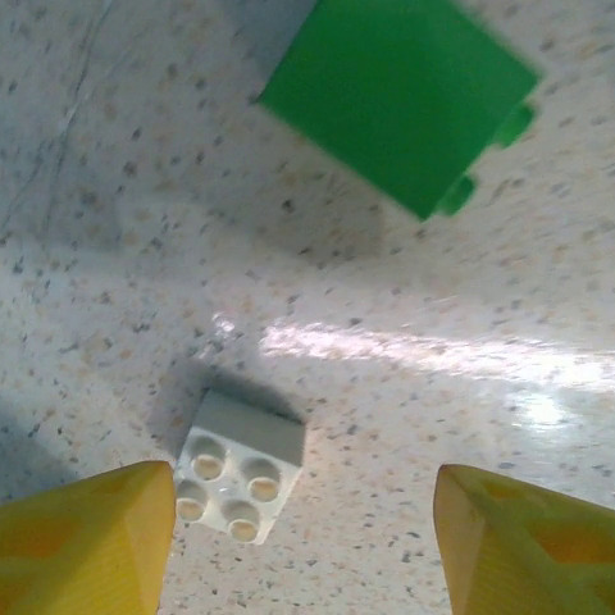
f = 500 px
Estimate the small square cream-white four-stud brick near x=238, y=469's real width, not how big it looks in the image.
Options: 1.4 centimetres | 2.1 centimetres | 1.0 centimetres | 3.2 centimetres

3.2 centimetres

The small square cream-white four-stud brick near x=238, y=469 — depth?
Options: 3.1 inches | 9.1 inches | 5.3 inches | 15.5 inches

5.3 inches

